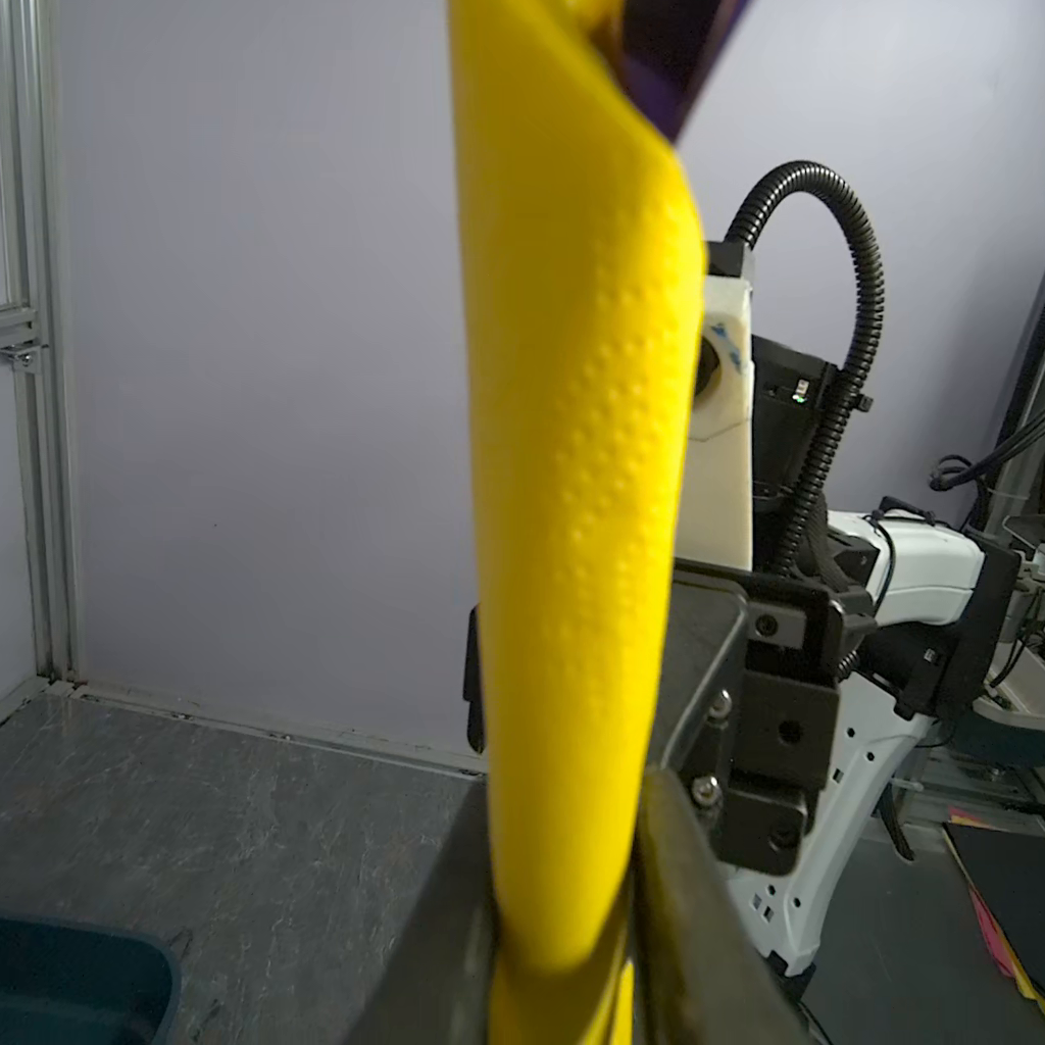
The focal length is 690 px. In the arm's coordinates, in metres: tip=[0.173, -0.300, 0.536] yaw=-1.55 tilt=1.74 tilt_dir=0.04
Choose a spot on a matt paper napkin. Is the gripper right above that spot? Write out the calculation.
Matt paper napkin: pixel (577, 457)
Going straight down, the gripper lands: below the image
Error right in the image ≈ -0.005 m
Error up in the image ≈ -0.020 m, after correcting for the viewing angle (in raw pixels, the point is above the landing spot)
Image right, in the arm's axes = (cos(yaw), sin(yaw)) = (cos(-1.55), sin(-1.55)) = (0.021, -1.000)
Image up, in the arm's axes = (-sin(yaw), cos(yaw)) = (1.000, 0.021)
Move = error right * image right + error up * image up = -0.005 * (0.021, -1.000) + (-0.020) * (1.000, 0.021) = (-0.020, 0.005) m
Goal = tip + move = (0.173, -0.300) + (-0.020, 0.005) = (0.153, -0.295) m
Length of the move = sqrt((-0.020)^2 + 0.005^2) = 0.021 m
Lined up (within 0.02 m)? 0.021 >= 0.02, so no
